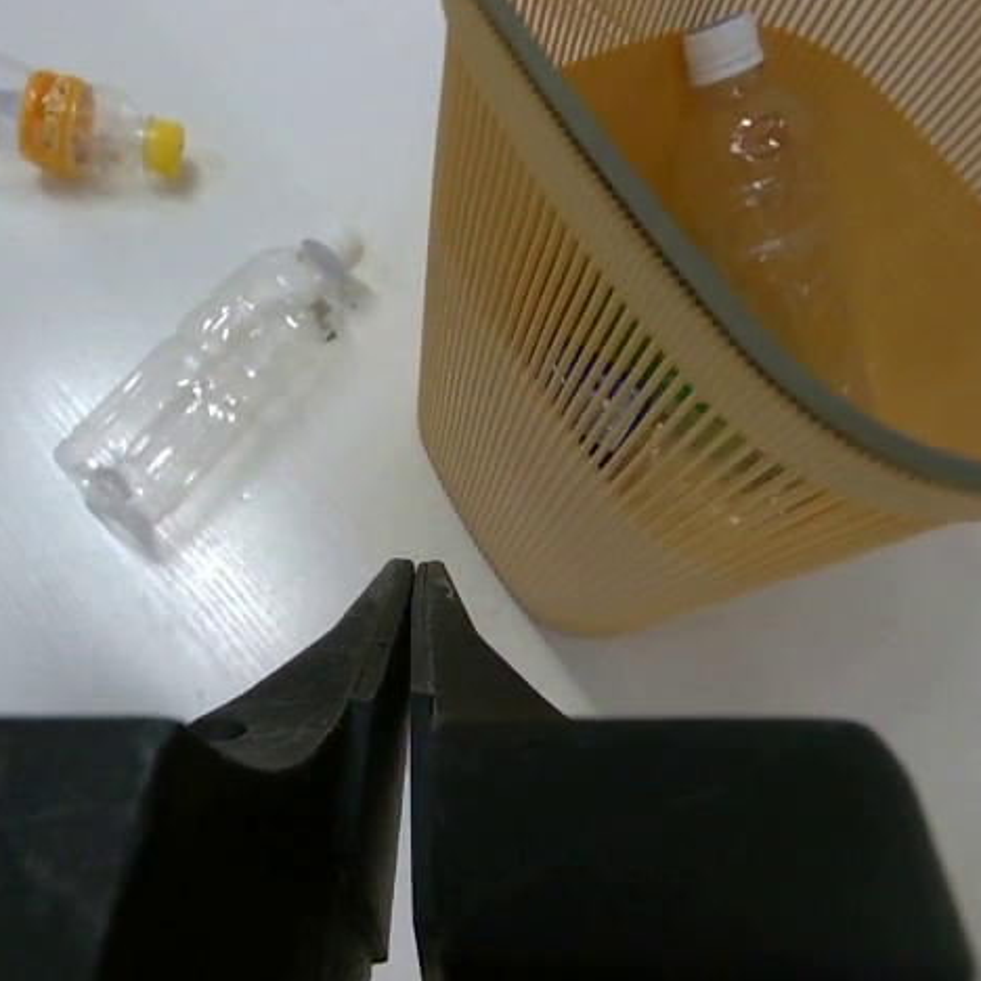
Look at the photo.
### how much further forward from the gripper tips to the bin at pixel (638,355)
Around 84 millimetres.

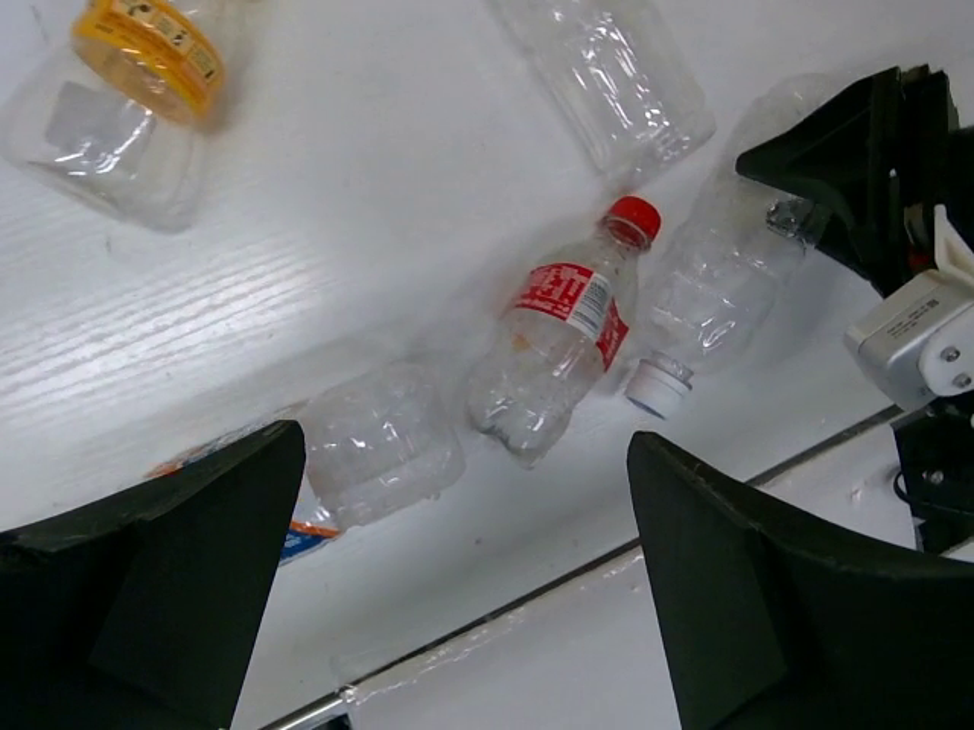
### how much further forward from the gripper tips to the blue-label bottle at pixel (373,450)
Around 63 millimetres.

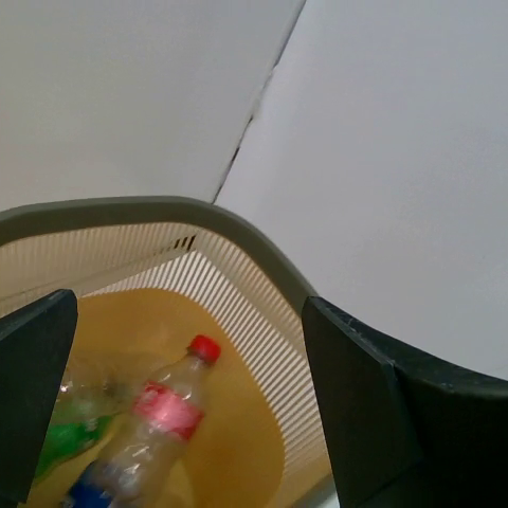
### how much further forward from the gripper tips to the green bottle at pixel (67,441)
Around 37 millimetres.

